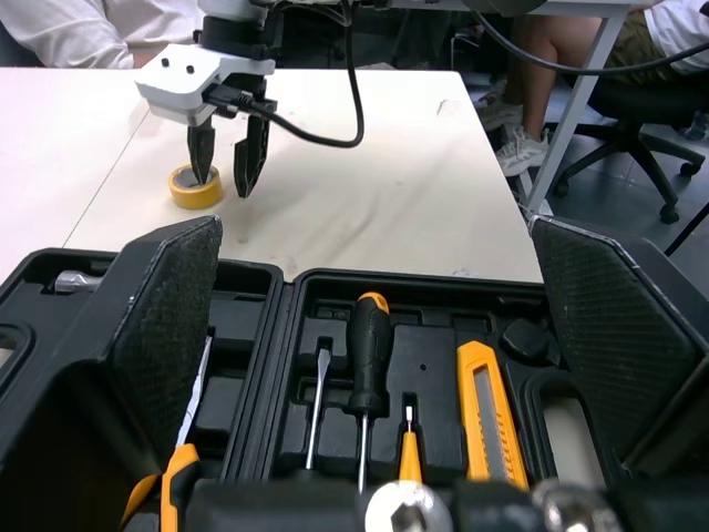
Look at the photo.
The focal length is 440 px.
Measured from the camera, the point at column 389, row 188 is 44 centimeters away.
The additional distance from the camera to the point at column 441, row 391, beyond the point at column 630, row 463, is 19 centimeters.
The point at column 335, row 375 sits 26 centimeters from the camera.
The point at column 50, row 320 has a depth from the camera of 28 centimeters.
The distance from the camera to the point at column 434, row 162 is 48 centimeters.
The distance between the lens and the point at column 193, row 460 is 22 centimeters.
